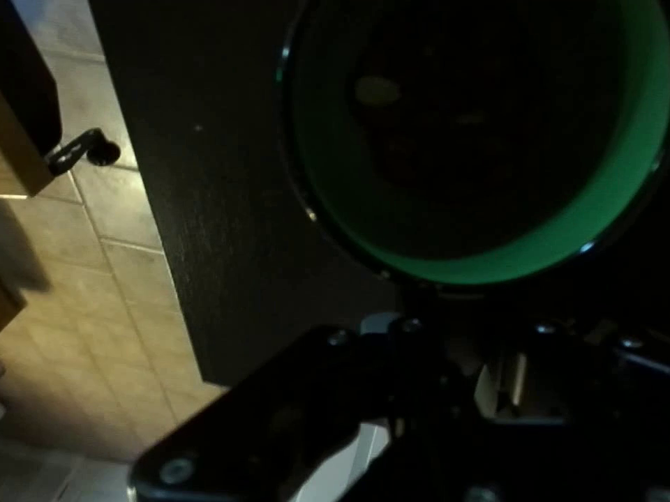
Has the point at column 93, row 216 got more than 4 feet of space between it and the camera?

Yes.

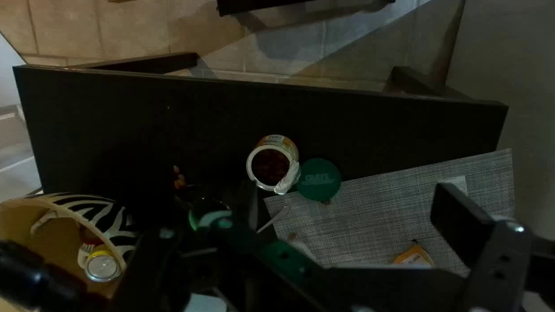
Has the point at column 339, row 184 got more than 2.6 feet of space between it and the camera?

No.

